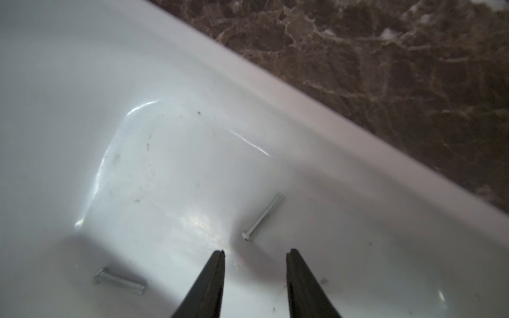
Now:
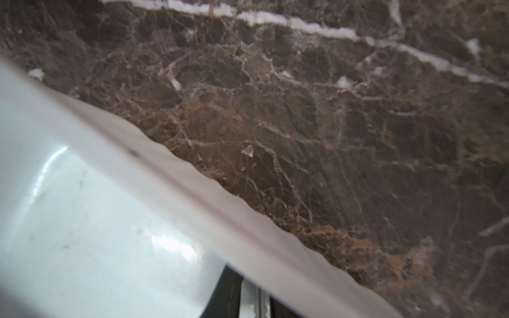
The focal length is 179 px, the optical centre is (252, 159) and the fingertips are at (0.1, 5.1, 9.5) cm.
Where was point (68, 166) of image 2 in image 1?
[137, 131]
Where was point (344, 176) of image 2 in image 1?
[390, 127]
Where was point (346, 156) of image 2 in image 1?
[392, 108]
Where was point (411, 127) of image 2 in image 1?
[463, 73]
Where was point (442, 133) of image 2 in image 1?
[500, 77]
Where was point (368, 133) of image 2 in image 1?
[415, 83]
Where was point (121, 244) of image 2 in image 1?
[181, 197]
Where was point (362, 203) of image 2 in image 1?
[410, 153]
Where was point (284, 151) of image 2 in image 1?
[328, 106]
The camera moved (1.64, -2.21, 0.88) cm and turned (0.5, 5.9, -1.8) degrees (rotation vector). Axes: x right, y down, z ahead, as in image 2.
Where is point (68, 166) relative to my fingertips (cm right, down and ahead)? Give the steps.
Match in image 1: (137, 131)
Lens distortion: small
Without the rotation = (137, 131) rotated by (-0.5, -5.9, 1.8) degrees = (110, 126)
Shift in x = 110 - 68 = 42 px
Pixels from centre = 110 - 252 = -142 px
Depth = (focal length * move right - pixels from centre * move ahead) / shift = (179 * 1.64 - (-142) * 0.88) / 42 = (293.56 - (-124.96)) / 42 = 418.52 / 42 = 10.0 cm
Right of the camera = (x - centre x) * depth / focal length = (68 - 252) * 10.0 / 179 = -10.3 cm
Down from the camera = (y - centre y) * depth / focal length = (166 - 159) * 10.0 / 179 = 0.4 cm
Offset = (right, down, depth) - fingertips = (-10.3, 0.4, 10.0) - (0.1, 5.1, 9.5) = (-10.4, -4.7, 0.5) cm
Between the fingers? no
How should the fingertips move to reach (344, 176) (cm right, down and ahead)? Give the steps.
Match in image 1: (390, 127)
Lens distortion: small
Without the rotation = (390, 127) rotated by (-0.5, -5.9, 1.8) degrees = (363, 135)
Shift in y = 135 - 176 = -41 px
Pixels from centre = 135 - 159 = -24 px
Depth = (focal length * move down - pixels from centre * move ahead) / shift = (179 * (-2.21) - (-24) * 0.88) / (-41) = (-395.59 - (-21.12)) / (-41) = -374.47 / (-41) = 9.1 cm
Right of the camera = (x - centre x) * depth / focal length = (344 - 252) * 9.1 / 179 = 4.7 cm
Down from the camera = (y - centre y) * depth / focal length = (176 - 159) * 9.1 / 179 = 0.9 cm
Offset = (right, down, depth) - fingertips = (4.7, 0.9, 9.1) - (0.1, 5.1, 9.5) = (4.6, -4.2, -0.4) cm
Between the fingers? no
